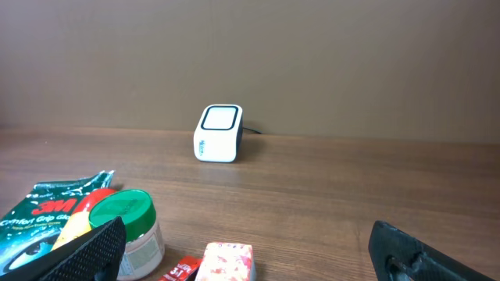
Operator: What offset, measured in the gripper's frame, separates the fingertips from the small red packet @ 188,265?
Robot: Left 2.7 inches, down 7.0 inches and forward 5.1 inches
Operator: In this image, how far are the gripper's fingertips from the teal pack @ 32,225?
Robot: 16.0 inches
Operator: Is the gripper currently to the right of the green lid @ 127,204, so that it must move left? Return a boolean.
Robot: True
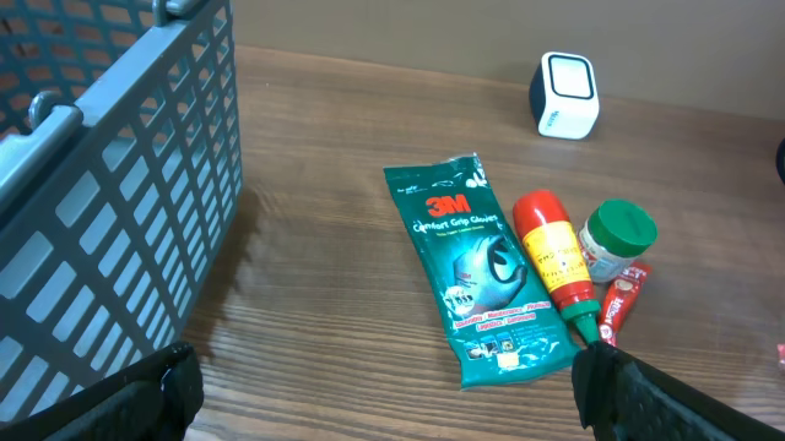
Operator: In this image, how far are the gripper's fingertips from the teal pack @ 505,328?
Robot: 13.1 inches
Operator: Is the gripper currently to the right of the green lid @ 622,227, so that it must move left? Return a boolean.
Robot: False
